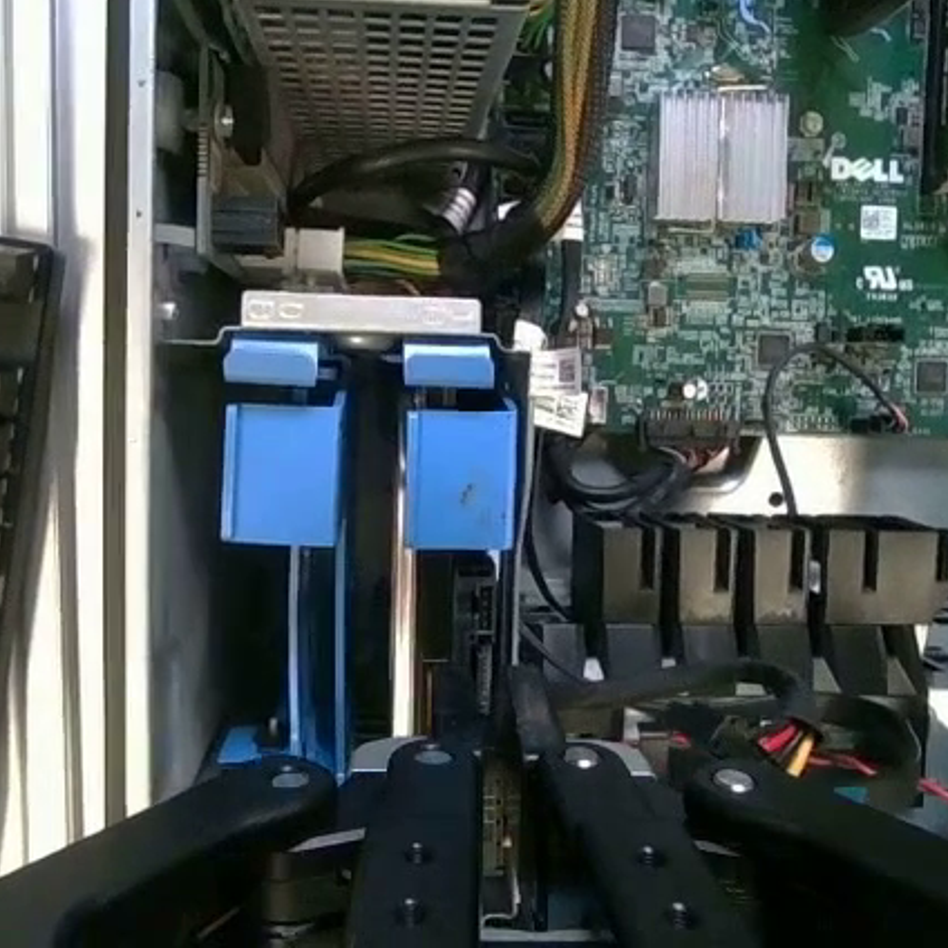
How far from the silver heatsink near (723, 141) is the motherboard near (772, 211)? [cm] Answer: 2.9
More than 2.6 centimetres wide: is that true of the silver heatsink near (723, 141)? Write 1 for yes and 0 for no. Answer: 1
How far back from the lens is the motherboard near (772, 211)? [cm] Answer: 29.4
